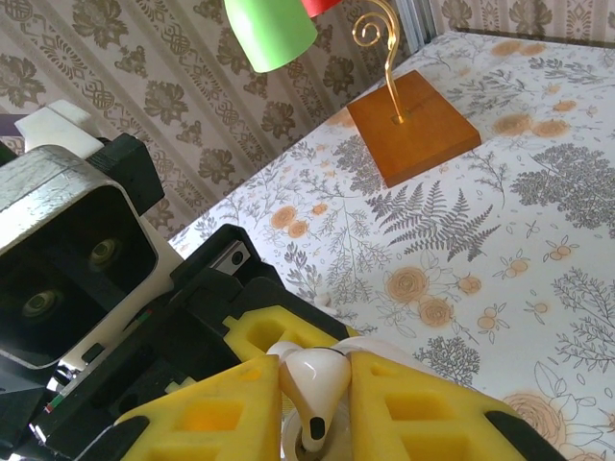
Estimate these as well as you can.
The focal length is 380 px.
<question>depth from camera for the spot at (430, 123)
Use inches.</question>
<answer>19.0 in, roughly.</answer>
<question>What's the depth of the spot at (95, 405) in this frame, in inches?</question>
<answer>The depth is 4.5 in.</answer>
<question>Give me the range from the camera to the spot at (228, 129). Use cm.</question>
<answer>About 65.9 cm from the camera.</answer>
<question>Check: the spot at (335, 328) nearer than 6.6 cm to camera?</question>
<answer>no</answer>
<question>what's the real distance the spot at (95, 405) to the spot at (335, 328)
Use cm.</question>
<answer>Straight line: 7.7 cm.</answer>
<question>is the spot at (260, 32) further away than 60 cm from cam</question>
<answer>no</answer>
